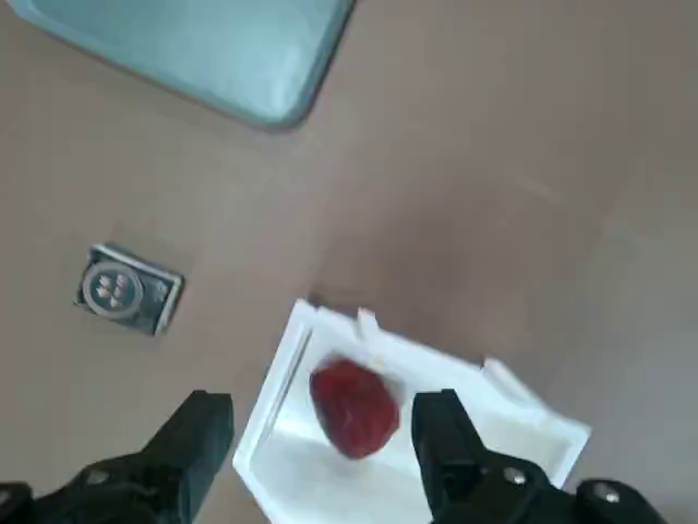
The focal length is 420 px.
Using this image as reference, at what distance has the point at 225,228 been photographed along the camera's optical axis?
1.227 ft

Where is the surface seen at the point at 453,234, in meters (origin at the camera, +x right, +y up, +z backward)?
(0.093, 0.030, -0.388)

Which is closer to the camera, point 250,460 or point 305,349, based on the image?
point 250,460

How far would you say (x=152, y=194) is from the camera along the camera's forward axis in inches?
14.38

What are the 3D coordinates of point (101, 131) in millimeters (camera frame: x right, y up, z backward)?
(-212, 114, -354)

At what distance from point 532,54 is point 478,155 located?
0.322 feet

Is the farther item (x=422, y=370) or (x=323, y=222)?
(x=323, y=222)

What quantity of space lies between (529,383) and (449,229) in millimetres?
176

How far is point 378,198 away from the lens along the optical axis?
1.241 ft

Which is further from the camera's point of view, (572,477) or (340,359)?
(572,477)

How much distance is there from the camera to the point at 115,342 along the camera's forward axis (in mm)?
384

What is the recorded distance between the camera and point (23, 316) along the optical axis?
0.38m

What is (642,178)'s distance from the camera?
39.1 centimetres

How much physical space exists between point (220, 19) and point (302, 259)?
211mm

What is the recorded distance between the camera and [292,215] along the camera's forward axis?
37.6cm

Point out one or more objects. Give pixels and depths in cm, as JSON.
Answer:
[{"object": "red apple", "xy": [356, 406], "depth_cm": 33.6}]

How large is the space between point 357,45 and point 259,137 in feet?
0.37

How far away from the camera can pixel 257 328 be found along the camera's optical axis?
0.39 m
